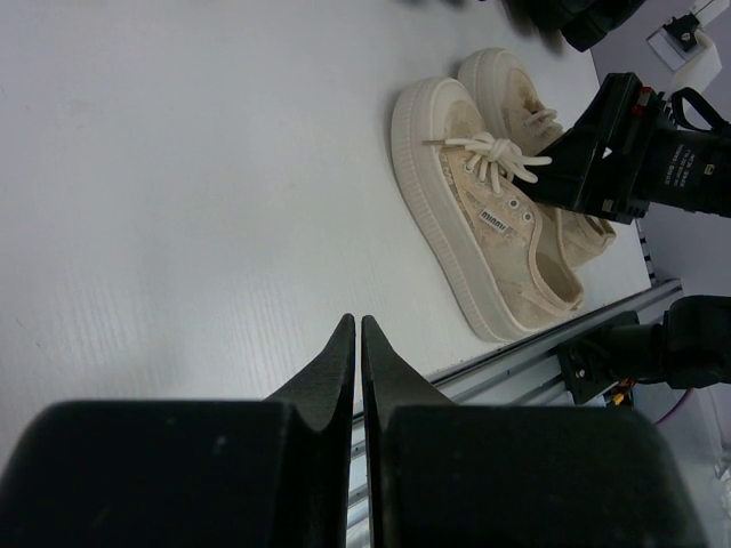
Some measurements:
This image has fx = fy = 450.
In this picture, how far from the camera is pixel (539, 170)?
A) 36.1 centimeters
B) 73.5 centimeters
C) 149.7 centimeters
D) 304.8 centimeters
Answer: A)
Which sits closer to the camera, pixel (495, 55) or pixel (61, 139), in this frame?
A) pixel (61, 139)
B) pixel (495, 55)
Answer: A)
Compute the norm of the vector from pixel (539, 170) to pixel (532, 391).
A) 100.3 centimeters
B) 22.5 centimeters
C) 47.5 centimeters
D) 10.7 centimeters
Answer: B)
I need to know which of pixel (66, 53) and pixel (532, 391) is farther from the camera.
A) pixel (66, 53)
B) pixel (532, 391)
Answer: B)
How far from the camera would you say pixel (570, 331) is?
A) 89.0 centimeters
B) 51.4 centimeters
C) 29.7 centimeters
D) 154.1 centimeters
Answer: B)
